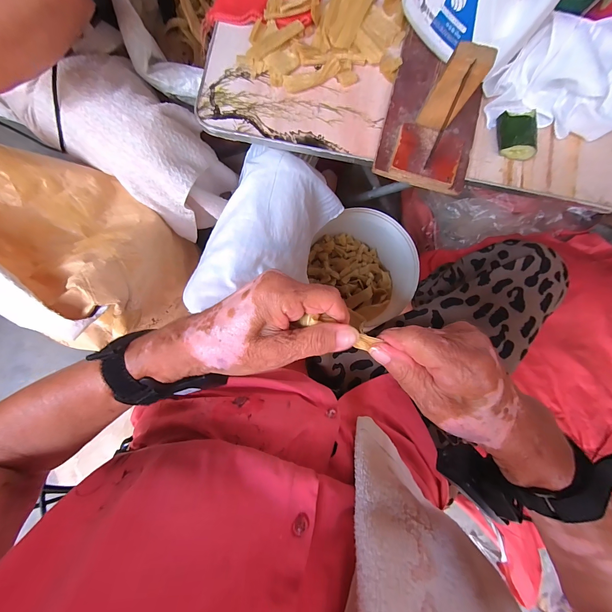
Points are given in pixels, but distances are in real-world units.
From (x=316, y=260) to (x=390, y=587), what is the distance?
0.608 m

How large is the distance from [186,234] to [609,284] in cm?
96.4

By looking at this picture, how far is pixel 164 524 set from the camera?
0.605 feet

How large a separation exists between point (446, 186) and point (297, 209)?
19.8 centimetres

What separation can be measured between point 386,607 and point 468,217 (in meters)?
0.920

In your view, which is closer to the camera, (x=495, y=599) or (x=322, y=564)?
(x=322, y=564)

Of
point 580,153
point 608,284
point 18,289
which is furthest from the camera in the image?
point 608,284

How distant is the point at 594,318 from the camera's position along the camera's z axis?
0.655 meters

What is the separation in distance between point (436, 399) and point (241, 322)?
0.135 metres

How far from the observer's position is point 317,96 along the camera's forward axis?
38.1 centimetres

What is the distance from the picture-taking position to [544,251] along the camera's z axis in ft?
1.210

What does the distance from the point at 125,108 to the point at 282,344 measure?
0.441 meters

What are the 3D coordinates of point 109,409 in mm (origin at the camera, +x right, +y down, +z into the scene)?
(-153, 81, 219)

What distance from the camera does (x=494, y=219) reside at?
2.707 ft

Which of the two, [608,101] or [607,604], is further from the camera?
[608,101]

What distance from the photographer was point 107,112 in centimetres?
39.8

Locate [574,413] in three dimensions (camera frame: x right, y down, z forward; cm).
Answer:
(56.5, 22.5, 59.4)

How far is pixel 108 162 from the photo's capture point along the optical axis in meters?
0.426

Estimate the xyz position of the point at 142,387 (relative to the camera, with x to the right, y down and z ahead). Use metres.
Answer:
(-0.119, 0.060, 0.206)

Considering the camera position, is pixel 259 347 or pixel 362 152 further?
pixel 362 152

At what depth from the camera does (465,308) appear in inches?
15.10

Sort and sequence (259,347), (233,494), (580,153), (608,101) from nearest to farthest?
(259,347) < (233,494) < (608,101) < (580,153)

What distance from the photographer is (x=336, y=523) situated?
0.208m
